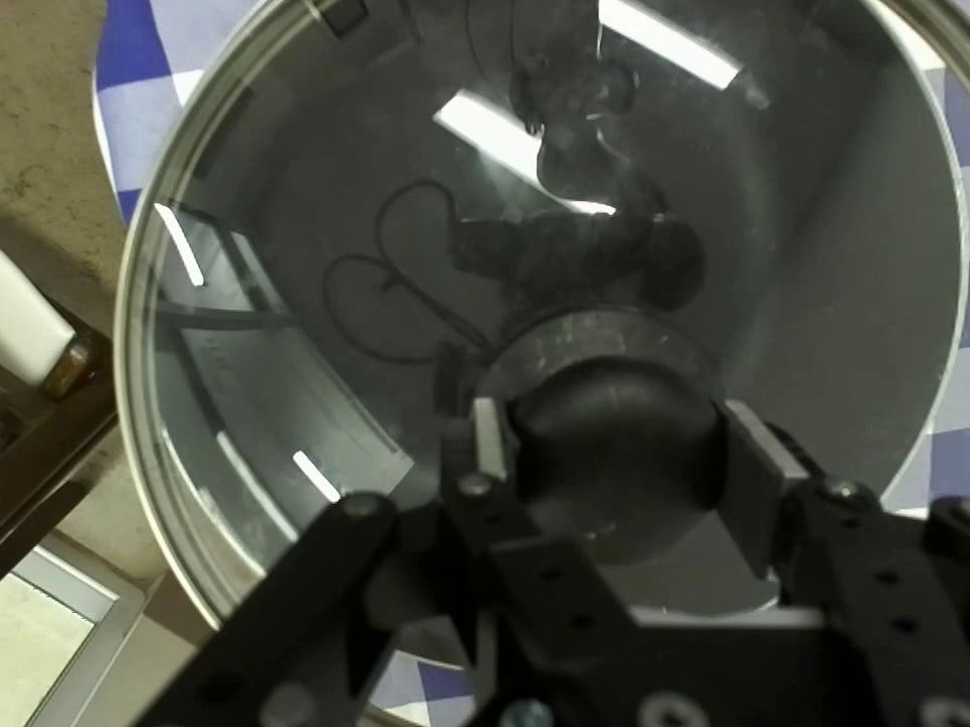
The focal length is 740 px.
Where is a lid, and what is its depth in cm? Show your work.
Position in the image: (641, 178)
Edge pixels: (118, 331), (957, 175)
Size in the image = sqrt((957 - 118)**2 + (331 - 175)**2) = 853 px
Physical size ~ 22.2 cm
Distance from the camera = focal length * physical size / size in the image = 740 * 22.2 / 853 = 19.3 cm
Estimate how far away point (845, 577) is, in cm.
9.6
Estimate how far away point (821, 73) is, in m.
0.180
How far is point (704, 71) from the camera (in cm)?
17.8
